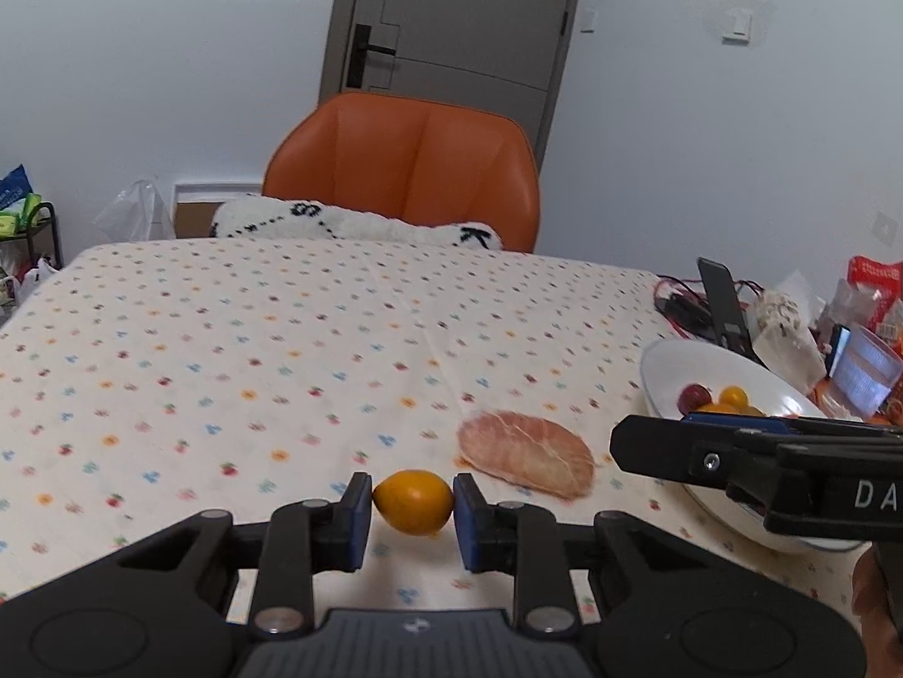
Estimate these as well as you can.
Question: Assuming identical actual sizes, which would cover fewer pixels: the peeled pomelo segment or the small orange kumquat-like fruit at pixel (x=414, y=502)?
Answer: the peeled pomelo segment

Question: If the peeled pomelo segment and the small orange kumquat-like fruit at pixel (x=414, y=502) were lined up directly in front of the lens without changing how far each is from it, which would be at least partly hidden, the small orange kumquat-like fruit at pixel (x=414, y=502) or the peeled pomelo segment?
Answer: the peeled pomelo segment

